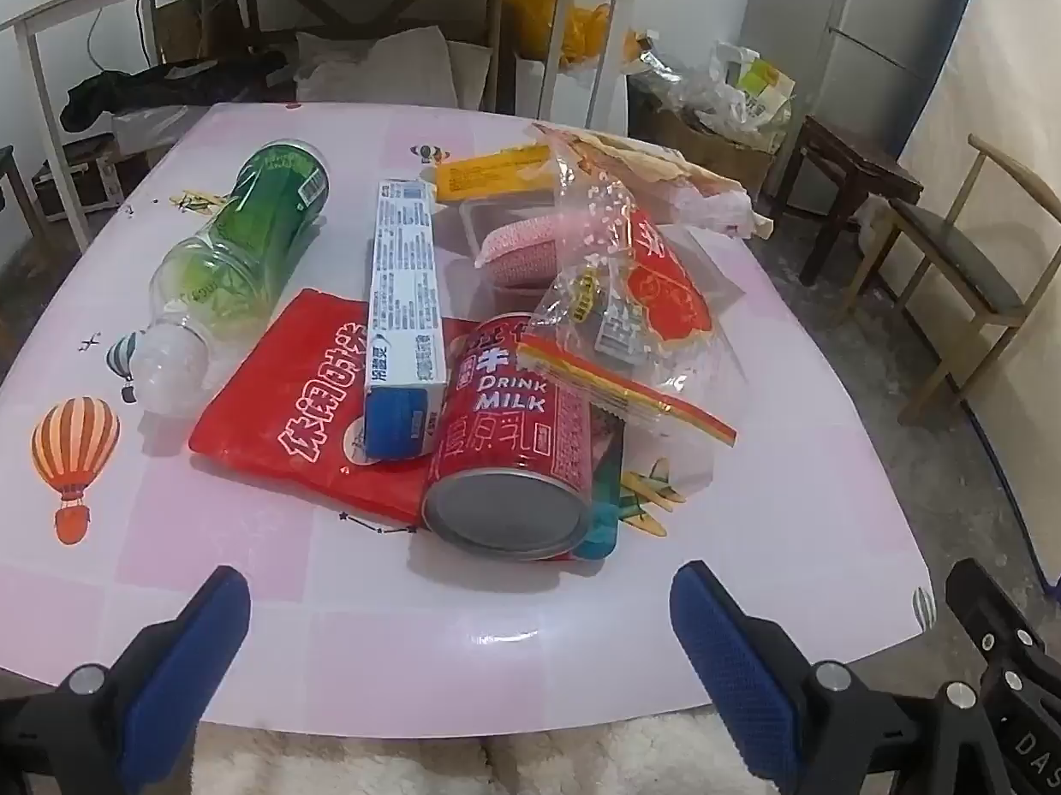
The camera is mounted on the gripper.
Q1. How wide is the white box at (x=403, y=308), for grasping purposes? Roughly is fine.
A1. ~3 centimeters

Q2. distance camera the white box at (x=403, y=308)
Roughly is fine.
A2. ~24 centimeters

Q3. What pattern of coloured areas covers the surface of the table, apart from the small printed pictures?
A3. Pink and white checks

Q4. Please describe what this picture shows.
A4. The picture shows a pair of gripper fingers in front of a table cluttered with a plastic bottle, a can, a long box and assorted packaging, with chairs and bags in the room behind.

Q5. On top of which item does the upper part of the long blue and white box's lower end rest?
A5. A red packet with white lettering

